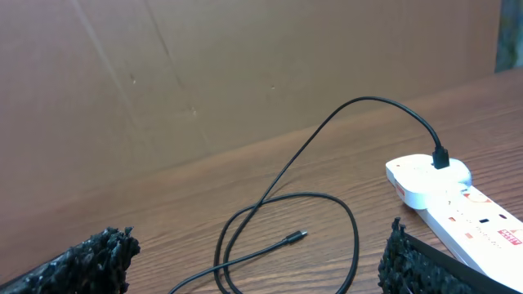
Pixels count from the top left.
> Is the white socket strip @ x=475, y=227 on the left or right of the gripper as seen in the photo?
Right.
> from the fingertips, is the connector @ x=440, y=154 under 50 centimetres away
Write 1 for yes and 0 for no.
1
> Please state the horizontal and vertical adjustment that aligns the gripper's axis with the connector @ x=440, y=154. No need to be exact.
Right by 19 centimetres, then down by 5 centimetres.
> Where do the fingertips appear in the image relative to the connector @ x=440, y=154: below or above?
Below.
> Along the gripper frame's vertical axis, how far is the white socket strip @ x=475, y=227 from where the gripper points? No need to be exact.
Down by 10 centimetres.
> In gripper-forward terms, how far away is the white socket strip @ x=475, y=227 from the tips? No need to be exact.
Approx. 12 centimetres.
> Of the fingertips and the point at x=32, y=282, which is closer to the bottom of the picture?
The point at x=32, y=282.
